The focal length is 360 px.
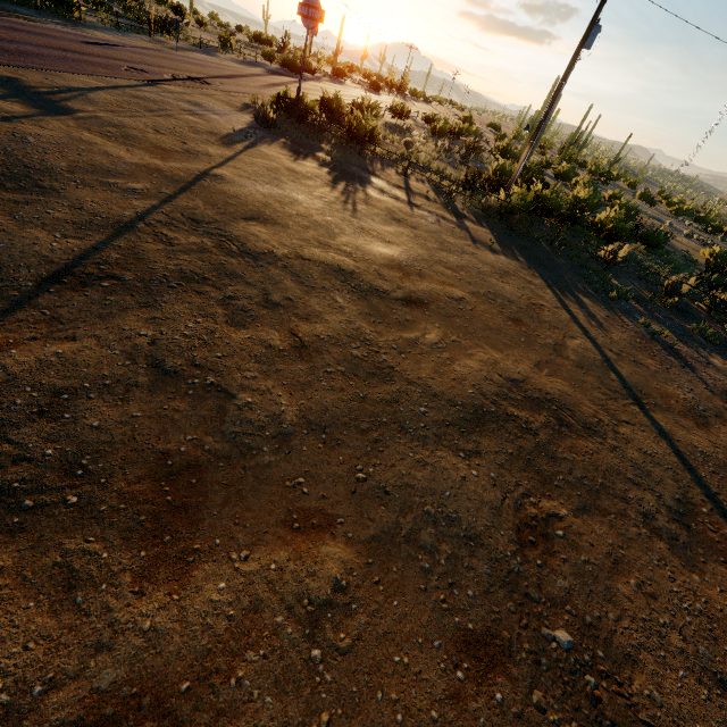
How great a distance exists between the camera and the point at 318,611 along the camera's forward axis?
10.4 feet

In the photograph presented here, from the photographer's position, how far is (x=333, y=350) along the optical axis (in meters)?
5.88

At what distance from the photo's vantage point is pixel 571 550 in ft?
14.5

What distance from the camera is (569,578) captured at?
412 cm

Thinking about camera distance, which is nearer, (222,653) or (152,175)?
(222,653)

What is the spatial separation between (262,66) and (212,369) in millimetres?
43175

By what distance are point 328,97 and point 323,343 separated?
2217 centimetres

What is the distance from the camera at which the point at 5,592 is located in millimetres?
2674

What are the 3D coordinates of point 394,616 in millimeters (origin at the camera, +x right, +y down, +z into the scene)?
(286, 2317, 3332)

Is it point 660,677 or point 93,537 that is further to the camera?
point 660,677

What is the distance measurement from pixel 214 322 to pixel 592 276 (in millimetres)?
14641

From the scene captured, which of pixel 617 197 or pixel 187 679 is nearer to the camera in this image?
pixel 187 679

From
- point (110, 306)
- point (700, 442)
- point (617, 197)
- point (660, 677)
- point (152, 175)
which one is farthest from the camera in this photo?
point (617, 197)

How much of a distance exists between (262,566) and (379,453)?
188cm

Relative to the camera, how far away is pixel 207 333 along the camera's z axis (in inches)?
207

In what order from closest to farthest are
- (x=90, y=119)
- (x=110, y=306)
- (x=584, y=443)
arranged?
1. (x=110, y=306)
2. (x=584, y=443)
3. (x=90, y=119)

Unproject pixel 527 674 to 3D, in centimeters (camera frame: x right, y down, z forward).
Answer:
(148, 281, 329)

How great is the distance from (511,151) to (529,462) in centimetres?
4153

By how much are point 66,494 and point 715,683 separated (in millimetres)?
6621

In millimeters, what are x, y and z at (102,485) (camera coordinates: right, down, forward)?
(-2446, 1146, 3410)

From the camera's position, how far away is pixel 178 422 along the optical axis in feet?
13.5

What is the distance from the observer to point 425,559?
12.5 ft

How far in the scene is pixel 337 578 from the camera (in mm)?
3395
